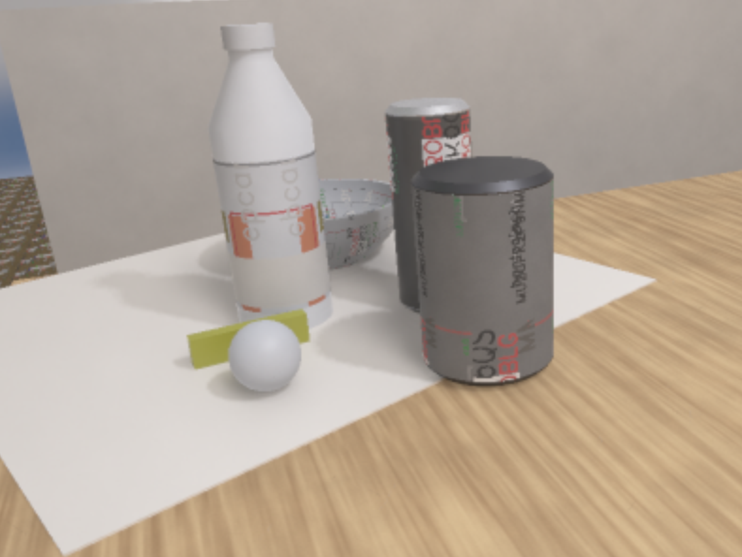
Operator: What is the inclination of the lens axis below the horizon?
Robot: 20 degrees
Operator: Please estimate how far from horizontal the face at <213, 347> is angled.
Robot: 89 degrees
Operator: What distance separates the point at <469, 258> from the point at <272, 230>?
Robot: 145 millimetres
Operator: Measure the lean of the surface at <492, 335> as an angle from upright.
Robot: 0 degrees
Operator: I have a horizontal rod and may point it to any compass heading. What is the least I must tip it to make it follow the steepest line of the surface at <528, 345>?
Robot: 90 degrees
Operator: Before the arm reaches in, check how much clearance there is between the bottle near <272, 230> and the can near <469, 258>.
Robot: 86 millimetres
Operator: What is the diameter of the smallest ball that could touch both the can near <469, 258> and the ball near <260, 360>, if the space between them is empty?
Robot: 67 millimetres
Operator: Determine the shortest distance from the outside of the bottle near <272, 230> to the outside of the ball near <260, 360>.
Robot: 52 millimetres
